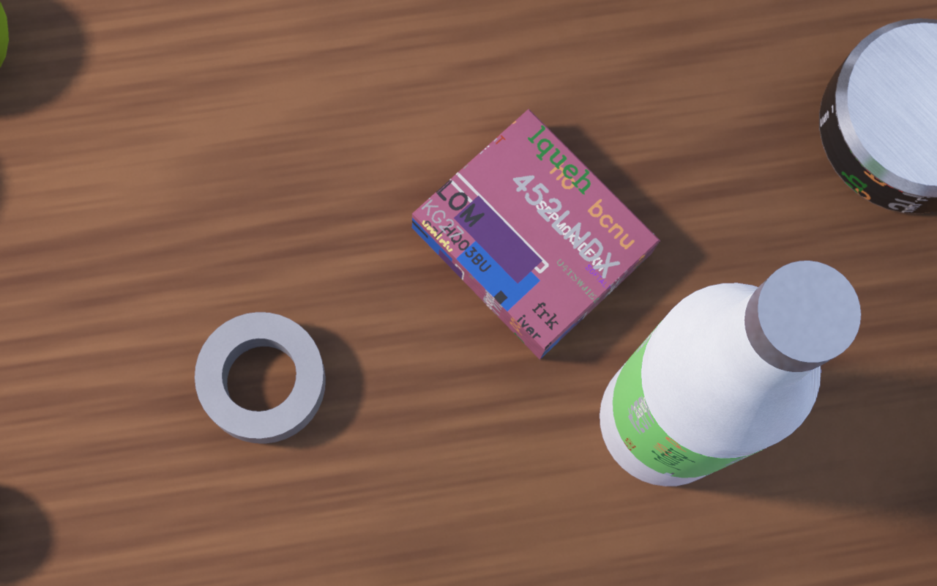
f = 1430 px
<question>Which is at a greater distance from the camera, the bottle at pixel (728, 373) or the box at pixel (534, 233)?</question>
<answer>The box</answer>
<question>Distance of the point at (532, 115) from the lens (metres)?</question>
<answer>0.639 metres</answer>
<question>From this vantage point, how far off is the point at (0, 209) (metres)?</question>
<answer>0.645 metres</answer>
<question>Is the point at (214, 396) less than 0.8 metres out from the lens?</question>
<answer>Yes</answer>
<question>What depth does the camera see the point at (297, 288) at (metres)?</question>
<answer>0.643 metres</answer>
